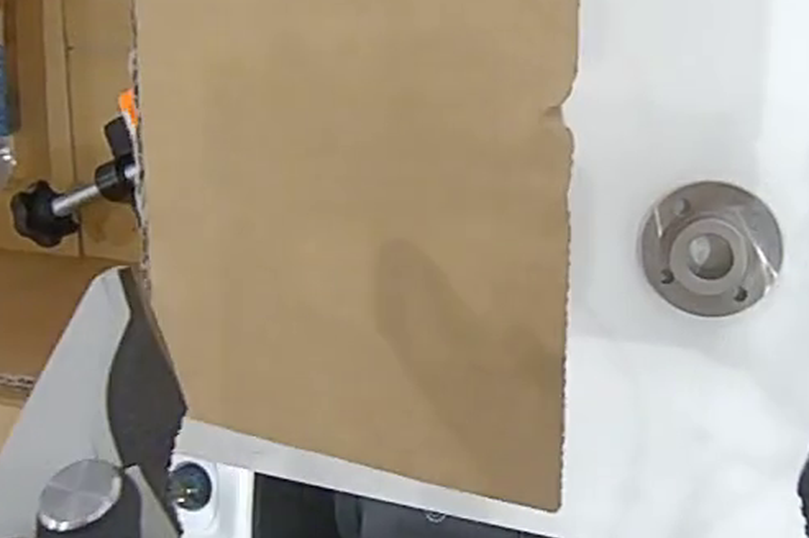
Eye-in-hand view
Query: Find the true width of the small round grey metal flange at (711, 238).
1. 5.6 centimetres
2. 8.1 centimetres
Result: 1.
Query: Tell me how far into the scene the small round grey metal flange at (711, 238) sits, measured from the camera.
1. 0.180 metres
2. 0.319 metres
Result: 2.
